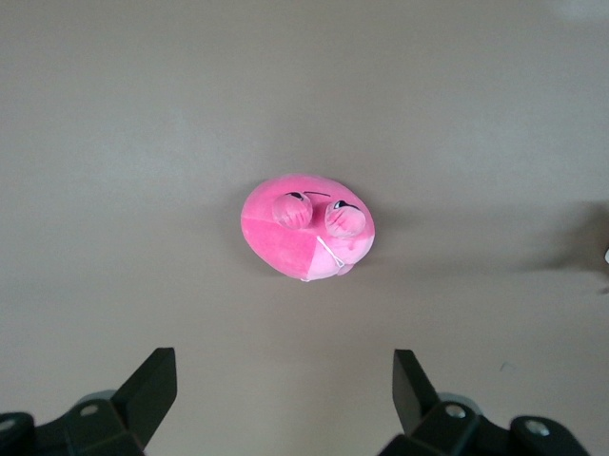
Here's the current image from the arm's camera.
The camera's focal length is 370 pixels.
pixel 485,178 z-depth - 60.0 centimetres
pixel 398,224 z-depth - 60.9 centimetres
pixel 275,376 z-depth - 64.3 centimetres
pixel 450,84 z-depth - 57.9 centimetres
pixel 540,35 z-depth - 57.0 centimetres
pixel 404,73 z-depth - 57.6 centimetres
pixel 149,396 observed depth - 12.7 centimetres
